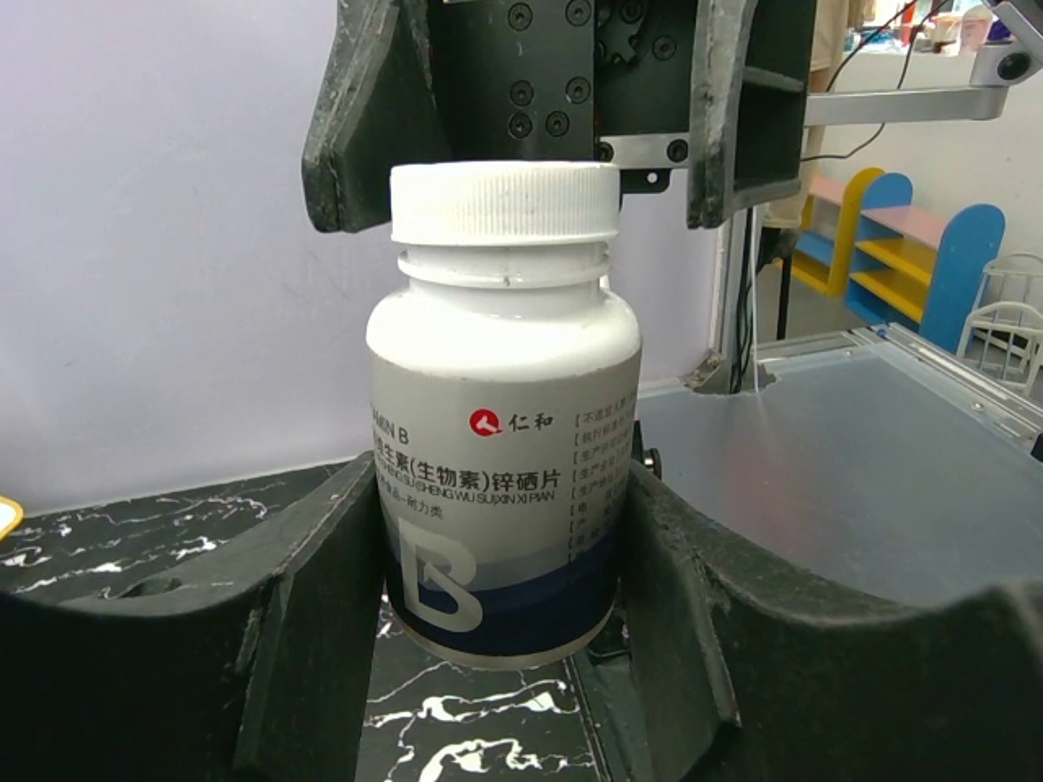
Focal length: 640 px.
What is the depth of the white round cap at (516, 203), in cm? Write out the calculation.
Real size: about 3.5 cm
Opposite edges: (391, 203), (618, 203)
Size in the image = 618 - 391 = 227 px
Distance = focal length * real size / size in the image = 640 * 3.5 / 227 = 9.9 cm
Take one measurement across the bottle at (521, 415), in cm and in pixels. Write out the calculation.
Real size: about 4.5 cm
Opposite edges: (374, 415), (633, 415)
Size in the image = 633 - 374 = 259 px
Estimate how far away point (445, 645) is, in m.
0.121
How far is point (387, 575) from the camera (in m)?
0.129
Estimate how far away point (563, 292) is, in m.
0.099
